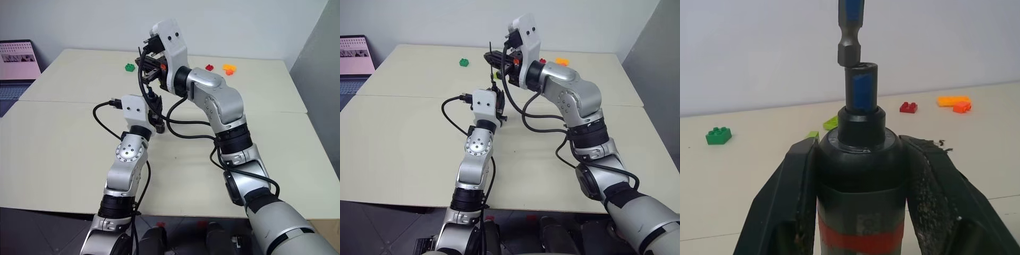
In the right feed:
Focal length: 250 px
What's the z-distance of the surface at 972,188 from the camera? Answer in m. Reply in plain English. Depth: 0.066 metres.
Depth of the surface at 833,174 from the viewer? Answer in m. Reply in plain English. 0.080 metres, roughly.
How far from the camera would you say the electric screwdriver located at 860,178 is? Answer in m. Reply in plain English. It's 0.078 metres away.
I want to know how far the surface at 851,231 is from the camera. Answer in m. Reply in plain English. The surface at 851,231 sits about 0.085 metres away.
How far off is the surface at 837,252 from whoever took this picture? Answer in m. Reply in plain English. 0.091 metres, roughly.
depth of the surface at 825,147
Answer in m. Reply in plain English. Its depth is about 0.086 metres.
